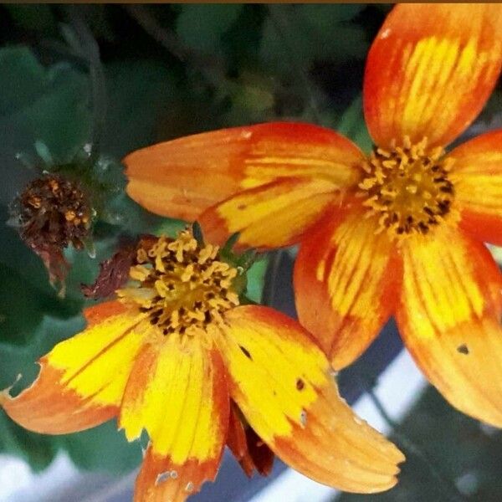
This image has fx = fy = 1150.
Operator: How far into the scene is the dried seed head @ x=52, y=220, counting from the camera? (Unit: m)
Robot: 0.088 meters
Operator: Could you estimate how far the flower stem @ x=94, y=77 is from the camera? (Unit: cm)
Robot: 8.9 centimeters
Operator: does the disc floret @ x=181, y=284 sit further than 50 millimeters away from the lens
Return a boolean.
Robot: true
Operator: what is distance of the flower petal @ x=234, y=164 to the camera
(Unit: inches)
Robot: 3.4 inches
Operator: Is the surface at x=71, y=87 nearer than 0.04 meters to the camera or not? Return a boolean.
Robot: false
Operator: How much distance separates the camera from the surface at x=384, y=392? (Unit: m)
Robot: 0.088 meters
